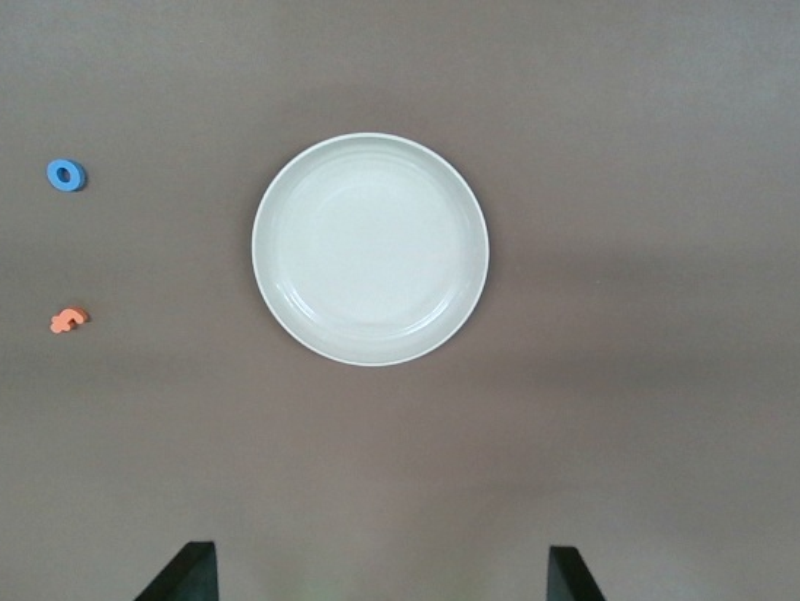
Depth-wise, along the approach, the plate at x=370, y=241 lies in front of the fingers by 0.341 metres.
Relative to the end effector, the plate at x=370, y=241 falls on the left.
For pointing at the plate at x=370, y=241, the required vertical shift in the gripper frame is up.
